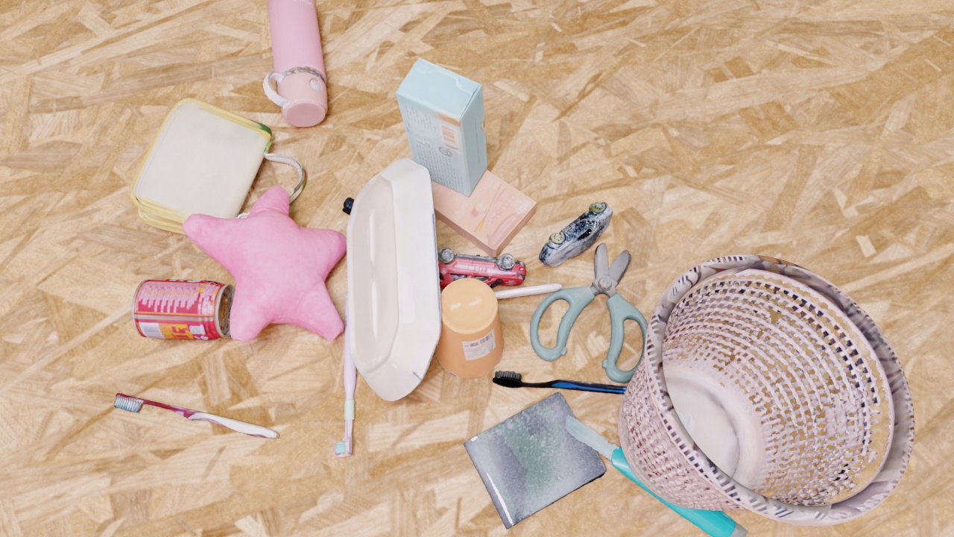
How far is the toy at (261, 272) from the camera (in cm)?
76.4
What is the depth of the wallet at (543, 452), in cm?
70.9
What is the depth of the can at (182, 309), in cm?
75.7
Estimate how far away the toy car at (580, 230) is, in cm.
79.9
